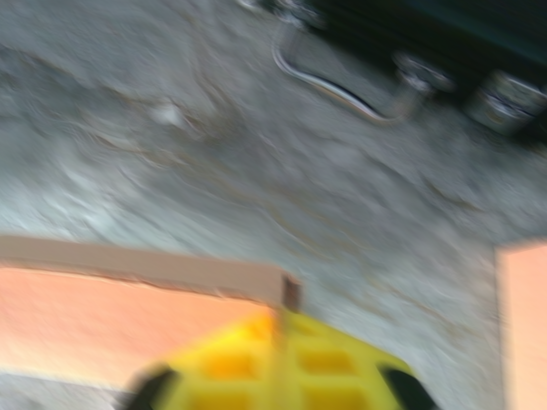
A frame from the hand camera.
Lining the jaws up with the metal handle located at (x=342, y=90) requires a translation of 1.8 in right and 1.8 in up.
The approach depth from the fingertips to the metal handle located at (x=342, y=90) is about 6.9 in.
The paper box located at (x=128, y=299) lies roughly 1.9 in from the fingertips.
